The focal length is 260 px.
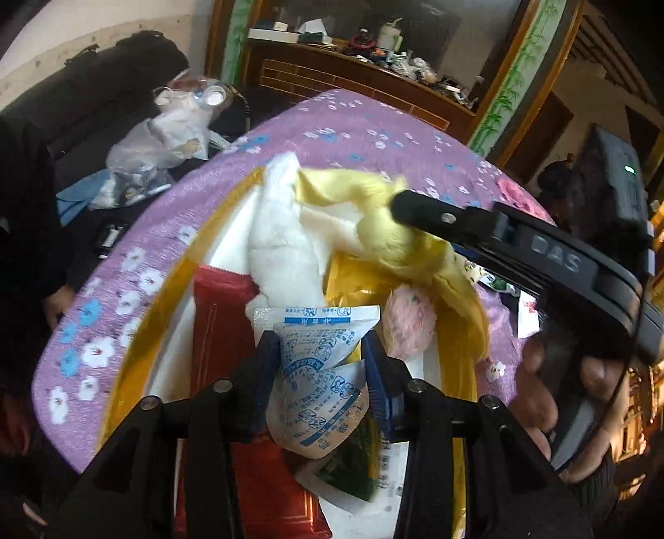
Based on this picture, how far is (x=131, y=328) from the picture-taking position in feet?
0.422

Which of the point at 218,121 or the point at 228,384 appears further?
the point at 218,121

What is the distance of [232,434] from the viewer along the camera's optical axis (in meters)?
0.062

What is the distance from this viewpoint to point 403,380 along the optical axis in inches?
3.16

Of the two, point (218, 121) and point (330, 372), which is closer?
point (330, 372)

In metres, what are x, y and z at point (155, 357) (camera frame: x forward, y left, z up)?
(0.116, 0.092, -0.047)

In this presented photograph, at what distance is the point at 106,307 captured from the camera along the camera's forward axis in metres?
0.129

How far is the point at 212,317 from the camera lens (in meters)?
0.135

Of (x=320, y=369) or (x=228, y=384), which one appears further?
(x=320, y=369)

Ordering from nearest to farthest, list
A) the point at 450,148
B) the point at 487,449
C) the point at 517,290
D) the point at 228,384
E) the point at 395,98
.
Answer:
the point at 487,449 → the point at 228,384 → the point at 517,290 → the point at 450,148 → the point at 395,98

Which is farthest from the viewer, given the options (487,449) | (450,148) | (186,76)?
(186,76)

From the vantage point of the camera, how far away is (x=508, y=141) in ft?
3.080

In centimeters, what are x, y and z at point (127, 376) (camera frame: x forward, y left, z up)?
(9.0, 9.3, -5.0)

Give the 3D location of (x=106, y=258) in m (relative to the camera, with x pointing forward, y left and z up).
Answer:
(0.154, 0.172, 0.012)

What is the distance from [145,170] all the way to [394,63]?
1075 millimetres

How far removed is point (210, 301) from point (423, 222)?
12.7 cm

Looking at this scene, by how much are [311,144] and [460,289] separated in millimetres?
275

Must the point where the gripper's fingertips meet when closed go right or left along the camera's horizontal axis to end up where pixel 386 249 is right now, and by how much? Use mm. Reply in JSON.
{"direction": "right", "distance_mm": 38}

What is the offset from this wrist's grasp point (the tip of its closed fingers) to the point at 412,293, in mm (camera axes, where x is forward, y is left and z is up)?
(11, -54, 23)

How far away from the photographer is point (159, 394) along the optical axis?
112mm

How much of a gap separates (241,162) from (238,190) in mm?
81

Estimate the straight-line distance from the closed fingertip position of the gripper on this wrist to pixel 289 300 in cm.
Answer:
2.6

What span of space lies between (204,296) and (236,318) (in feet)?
0.085

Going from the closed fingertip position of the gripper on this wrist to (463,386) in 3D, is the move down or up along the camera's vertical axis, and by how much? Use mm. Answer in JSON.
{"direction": "down", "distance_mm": 36}

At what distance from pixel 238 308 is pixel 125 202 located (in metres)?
0.668

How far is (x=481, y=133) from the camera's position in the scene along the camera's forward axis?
3.409 ft

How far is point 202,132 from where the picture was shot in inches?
30.01
